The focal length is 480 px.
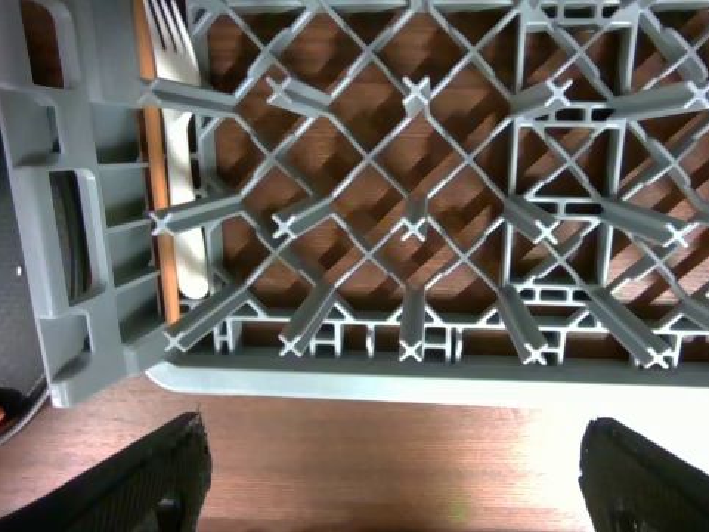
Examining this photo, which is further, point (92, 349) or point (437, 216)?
point (437, 216)

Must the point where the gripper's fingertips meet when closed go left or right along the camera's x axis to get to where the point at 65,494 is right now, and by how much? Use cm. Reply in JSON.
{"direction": "left", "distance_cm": 4.5}

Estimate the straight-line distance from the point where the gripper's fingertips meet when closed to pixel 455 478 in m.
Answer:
0.26

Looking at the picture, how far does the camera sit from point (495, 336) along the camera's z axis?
0.29 metres

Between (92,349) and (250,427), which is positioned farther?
(250,427)

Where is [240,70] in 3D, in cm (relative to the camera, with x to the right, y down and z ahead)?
(-6.4, -11.1, 27.7)

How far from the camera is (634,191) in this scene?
0.819 ft

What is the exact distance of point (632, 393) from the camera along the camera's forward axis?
0.27 m

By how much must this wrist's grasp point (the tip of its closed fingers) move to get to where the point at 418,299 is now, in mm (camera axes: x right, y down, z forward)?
(29, -16, 177)

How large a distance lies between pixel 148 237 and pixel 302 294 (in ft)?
0.31

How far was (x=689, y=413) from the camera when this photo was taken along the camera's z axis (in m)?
0.29

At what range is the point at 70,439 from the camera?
360 millimetres

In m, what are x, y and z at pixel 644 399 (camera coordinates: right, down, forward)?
(0.170, 0.078, 0.265)

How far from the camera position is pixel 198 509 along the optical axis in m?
0.10

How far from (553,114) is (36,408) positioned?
1.208 ft

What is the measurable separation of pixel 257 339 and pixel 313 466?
0.10m

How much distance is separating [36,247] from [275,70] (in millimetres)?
149

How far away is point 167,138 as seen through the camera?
26.2 cm

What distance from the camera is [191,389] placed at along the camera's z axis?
0.30 meters

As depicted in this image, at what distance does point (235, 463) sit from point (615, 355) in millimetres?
266

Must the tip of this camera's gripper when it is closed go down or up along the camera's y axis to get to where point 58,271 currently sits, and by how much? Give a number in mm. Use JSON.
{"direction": "up", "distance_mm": 32}

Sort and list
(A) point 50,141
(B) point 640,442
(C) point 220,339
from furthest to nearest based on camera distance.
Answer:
(C) point 220,339 > (A) point 50,141 > (B) point 640,442

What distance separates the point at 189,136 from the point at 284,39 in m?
0.07

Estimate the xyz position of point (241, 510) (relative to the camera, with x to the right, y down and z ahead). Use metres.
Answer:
(-0.081, 0.177, 0.354)

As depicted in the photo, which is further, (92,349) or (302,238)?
(302,238)

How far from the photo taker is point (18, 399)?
0.35 metres

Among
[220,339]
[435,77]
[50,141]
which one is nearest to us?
[50,141]
